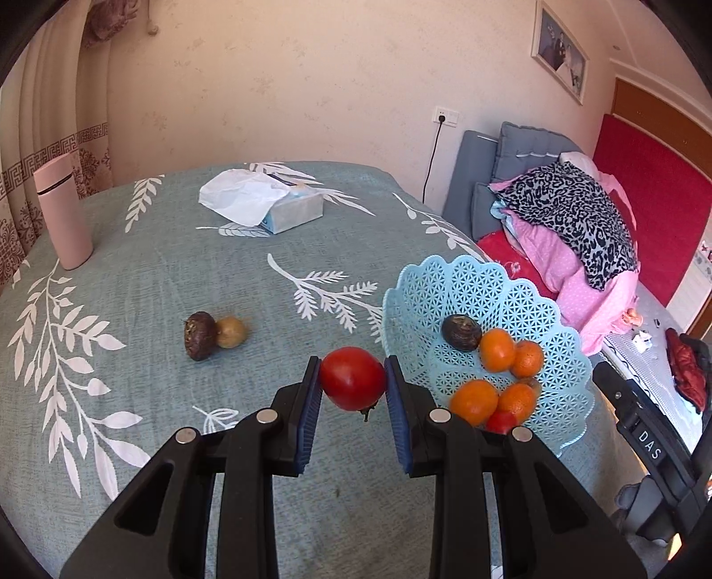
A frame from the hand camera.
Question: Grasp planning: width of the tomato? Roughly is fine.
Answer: 3 cm

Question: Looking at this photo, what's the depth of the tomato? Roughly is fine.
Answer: 10 cm

